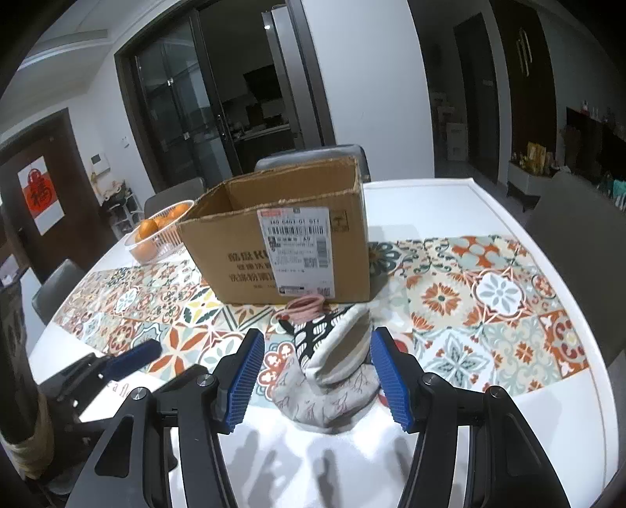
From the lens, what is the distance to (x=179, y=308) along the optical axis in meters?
0.374

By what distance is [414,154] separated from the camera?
124.2 cm

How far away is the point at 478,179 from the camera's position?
7.424 feet

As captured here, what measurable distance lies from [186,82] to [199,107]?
0.844ft

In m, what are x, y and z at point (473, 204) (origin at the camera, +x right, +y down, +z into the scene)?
(0.356, -0.147, 0.447)

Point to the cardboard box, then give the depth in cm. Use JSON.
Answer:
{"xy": [282, 242], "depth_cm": 25.9}

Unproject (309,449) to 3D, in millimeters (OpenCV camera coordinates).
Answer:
(-7, 167, 177)

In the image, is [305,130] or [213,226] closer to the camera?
[213,226]

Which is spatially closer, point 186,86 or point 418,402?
point 418,402

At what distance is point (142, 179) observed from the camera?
1602 mm

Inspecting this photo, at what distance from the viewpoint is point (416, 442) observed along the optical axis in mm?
160

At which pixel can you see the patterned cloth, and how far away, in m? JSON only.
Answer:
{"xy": [489, 289], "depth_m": 0.268}

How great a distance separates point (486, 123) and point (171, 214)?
10.529 feet

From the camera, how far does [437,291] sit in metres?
0.292

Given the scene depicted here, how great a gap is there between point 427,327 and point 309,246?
0.538 feet

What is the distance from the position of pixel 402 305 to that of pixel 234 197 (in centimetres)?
31.9

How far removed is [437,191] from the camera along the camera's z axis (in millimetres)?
521

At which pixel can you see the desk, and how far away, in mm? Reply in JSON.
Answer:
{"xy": [430, 199], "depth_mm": 492}

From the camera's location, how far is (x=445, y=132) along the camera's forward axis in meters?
2.683

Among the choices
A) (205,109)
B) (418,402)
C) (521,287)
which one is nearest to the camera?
(418,402)
